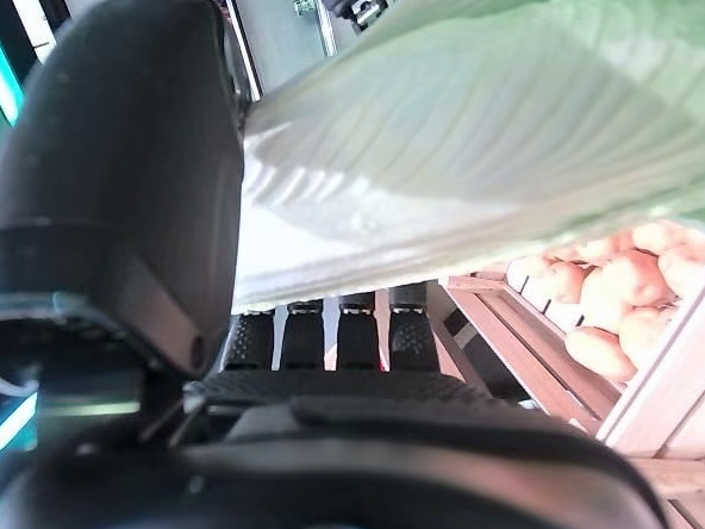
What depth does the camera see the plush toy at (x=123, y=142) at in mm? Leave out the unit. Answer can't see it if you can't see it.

can't see it

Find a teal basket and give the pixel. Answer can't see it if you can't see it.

can't see it

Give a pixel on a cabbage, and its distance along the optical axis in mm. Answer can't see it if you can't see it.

(x=470, y=135), 92 mm

